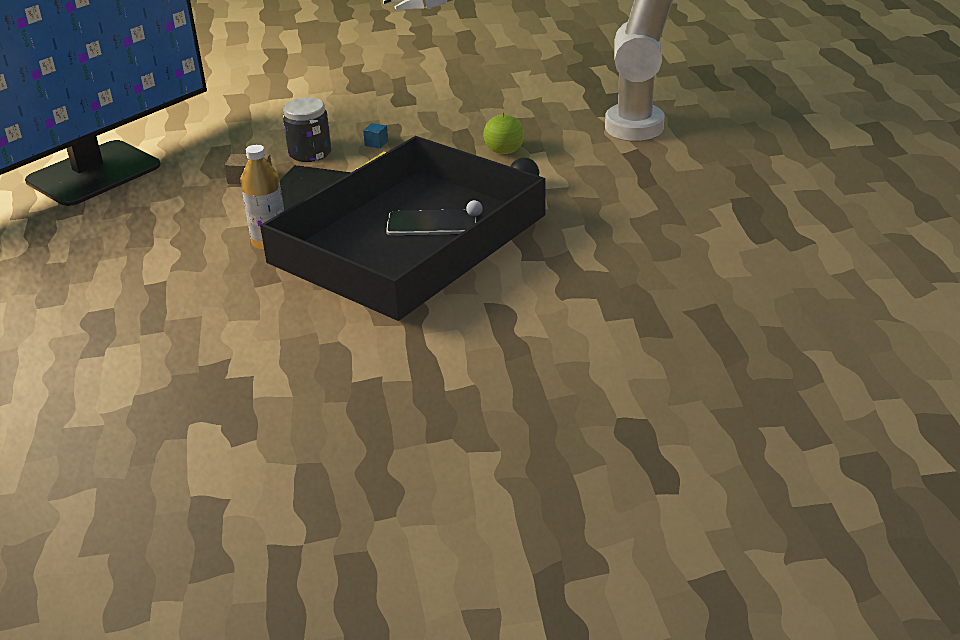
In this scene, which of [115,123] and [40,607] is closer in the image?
[40,607]

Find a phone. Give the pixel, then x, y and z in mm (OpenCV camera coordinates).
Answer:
(429, 222), at (-89, -172, 2026)

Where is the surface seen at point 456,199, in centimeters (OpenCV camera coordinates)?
(-4.3, -22.1, 210.6)

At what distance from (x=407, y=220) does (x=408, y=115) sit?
457 mm

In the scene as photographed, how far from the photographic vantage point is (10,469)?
1551 millimetres

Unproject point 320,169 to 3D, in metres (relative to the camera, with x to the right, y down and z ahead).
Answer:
(-0.304, -0.286, 2.181)

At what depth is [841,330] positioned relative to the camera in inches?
68.45

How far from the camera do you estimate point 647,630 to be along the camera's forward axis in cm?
129.1

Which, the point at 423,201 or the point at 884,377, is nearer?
the point at 884,377

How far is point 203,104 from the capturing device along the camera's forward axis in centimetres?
249.7

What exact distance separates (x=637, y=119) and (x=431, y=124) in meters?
0.425

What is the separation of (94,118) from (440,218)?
2.362 feet

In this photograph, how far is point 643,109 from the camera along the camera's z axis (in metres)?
2.262

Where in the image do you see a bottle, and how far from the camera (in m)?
(260,192), 1.929 m

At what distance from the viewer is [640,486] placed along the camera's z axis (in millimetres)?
1480

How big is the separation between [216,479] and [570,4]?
5.962 feet

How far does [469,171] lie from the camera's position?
211.3cm

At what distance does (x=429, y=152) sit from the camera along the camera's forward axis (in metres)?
2.156

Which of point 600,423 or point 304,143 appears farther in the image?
point 304,143
